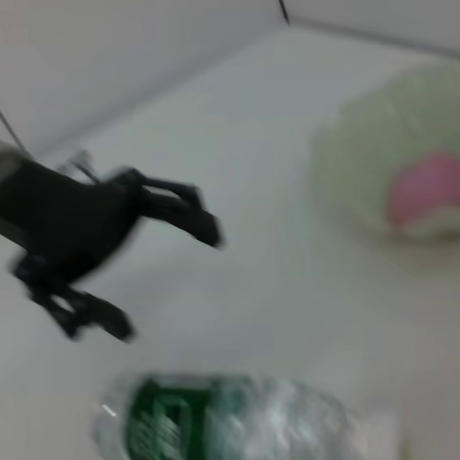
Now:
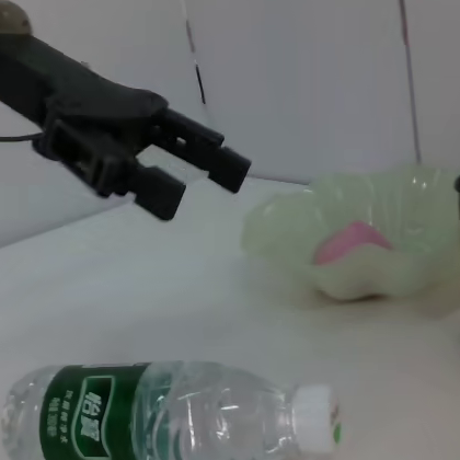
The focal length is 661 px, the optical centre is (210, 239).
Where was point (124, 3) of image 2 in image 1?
out of view
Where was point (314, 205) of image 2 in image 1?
[393, 112]
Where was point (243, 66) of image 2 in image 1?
out of view
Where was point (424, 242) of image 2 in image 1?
out of view
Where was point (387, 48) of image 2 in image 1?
out of view
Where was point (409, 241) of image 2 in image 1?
out of view
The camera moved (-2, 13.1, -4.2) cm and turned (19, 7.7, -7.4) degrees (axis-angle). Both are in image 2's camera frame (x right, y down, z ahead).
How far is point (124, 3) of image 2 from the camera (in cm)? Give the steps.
Match in image 1: out of view, so can't triangulate
Depth ≈ 90.2 cm
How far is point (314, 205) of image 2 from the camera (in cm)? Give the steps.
Match in image 1: (393, 112)
Lens distortion: small
Corrected for the turn = (393, 112) rotated by (-19, -7.7, 7.4) degrees = (300, 352)
Parallax in y = 352 - 205 = 147 px
Pixels from centre = 352 - 239 = 113 px
Depth = (focal length × move down - pixels from centre × move ahead) / parallax = (661 × 13.1 - 113 × (-4.2)) / 147 = (8659.1 - (-474.6)) / 147 = 9133.7 / 147 = 62.1 cm
